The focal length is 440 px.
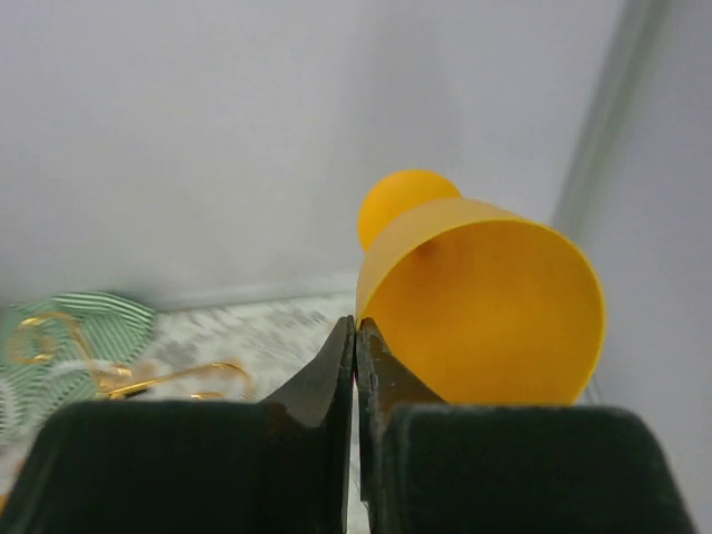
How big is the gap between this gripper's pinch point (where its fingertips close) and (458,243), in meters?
0.074

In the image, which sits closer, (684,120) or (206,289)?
(684,120)

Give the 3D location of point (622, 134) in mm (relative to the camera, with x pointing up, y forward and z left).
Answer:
(149, 466, -284)

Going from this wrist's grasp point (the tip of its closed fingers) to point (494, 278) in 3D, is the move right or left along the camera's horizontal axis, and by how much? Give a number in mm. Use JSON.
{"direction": "right", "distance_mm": 59}

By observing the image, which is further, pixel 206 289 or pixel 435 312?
pixel 206 289

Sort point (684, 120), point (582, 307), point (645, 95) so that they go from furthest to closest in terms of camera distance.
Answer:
point (645, 95)
point (684, 120)
point (582, 307)

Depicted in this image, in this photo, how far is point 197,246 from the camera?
660mm

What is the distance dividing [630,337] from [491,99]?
0.320 m

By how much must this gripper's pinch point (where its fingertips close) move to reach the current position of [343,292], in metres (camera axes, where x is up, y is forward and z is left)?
(-0.015, 0.577, 0.027)

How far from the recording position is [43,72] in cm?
42.3

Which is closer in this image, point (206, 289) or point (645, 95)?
point (645, 95)

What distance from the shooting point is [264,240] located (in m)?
0.657

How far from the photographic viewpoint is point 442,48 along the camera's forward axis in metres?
0.424

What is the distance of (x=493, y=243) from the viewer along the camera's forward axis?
183mm

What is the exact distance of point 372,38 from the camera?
0.413m

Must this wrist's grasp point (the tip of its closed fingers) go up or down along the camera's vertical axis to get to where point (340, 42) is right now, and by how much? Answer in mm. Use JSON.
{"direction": "up", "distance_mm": 239}

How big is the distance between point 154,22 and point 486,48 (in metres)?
0.315

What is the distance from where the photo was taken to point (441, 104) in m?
0.476

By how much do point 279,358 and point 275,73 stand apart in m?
0.411

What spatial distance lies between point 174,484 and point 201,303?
0.776 m

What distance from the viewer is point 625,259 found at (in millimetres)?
494

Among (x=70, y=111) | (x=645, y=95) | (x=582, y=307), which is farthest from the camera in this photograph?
(x=70, y=111)

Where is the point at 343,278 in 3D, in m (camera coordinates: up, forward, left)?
(-0.011, 0.742, 0.028)

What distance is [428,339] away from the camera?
19.4 centimetres

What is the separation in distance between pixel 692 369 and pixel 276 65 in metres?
0.492

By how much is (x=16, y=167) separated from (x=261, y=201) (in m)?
0.291

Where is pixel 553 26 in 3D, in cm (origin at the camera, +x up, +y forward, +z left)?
(23.5, 41.1, -18.5)
